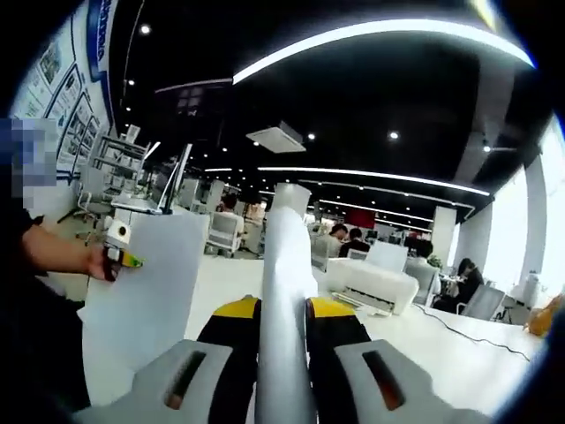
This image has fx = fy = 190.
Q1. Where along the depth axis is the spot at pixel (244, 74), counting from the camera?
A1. 1706 millimeters

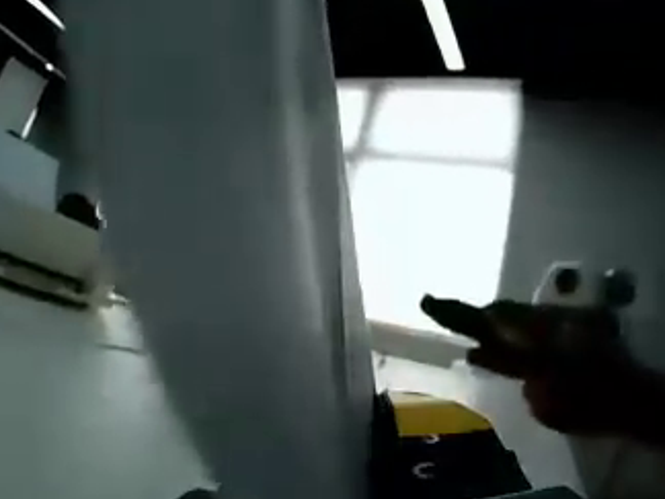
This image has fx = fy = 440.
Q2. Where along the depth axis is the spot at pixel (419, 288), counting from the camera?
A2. 2562 millimeters

